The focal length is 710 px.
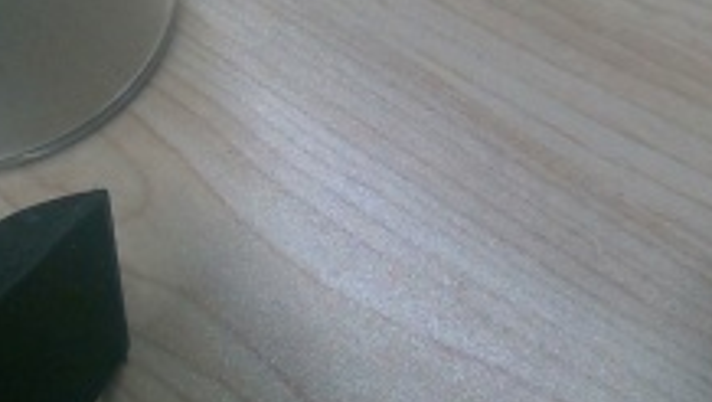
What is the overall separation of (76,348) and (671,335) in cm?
6.6

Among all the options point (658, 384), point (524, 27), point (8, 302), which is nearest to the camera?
point (8, 302)

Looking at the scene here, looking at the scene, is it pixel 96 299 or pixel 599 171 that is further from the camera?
pixel 599 171

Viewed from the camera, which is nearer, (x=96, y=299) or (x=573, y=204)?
(x=96, y=299)

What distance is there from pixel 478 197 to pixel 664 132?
0.094 feet

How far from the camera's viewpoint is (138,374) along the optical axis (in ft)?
0.28

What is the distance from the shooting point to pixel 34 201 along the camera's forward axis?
98mm

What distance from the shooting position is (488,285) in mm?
88

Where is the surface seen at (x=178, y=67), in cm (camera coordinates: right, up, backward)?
(-2.6, 2.0, -10.5)

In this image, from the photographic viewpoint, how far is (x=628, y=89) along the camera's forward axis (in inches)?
3.92

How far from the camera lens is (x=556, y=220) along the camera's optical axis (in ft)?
0.30

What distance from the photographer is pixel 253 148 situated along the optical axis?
0.322 feet

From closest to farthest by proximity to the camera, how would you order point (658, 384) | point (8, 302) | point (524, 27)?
point (8, 302), point (658, 384), point (524, 27)

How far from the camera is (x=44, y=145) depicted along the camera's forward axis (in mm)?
98

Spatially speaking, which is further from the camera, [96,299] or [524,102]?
[524,102]

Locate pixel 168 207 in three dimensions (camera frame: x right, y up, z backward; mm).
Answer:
(-24, -1, -95)

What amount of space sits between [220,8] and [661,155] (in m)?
0.07

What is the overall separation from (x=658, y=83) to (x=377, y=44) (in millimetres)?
41

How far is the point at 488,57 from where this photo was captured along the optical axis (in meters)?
0.10

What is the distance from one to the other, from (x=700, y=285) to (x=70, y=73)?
0.08 metres

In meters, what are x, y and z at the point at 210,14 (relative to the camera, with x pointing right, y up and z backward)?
(-0.022, 0.029, -0.109)

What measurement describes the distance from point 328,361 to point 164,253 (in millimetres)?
25

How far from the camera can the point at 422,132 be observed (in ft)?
0.32
